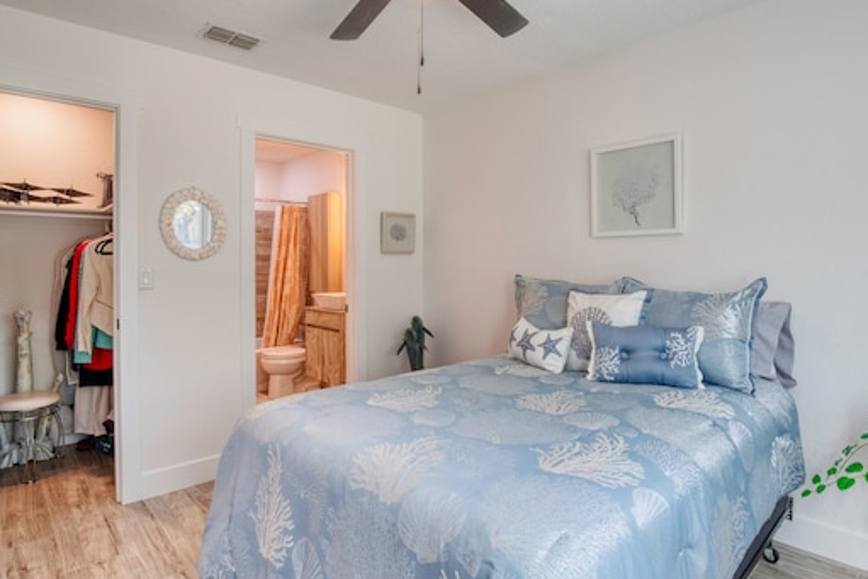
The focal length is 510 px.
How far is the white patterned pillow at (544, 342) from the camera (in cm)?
252.7
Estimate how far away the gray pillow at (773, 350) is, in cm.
220.7
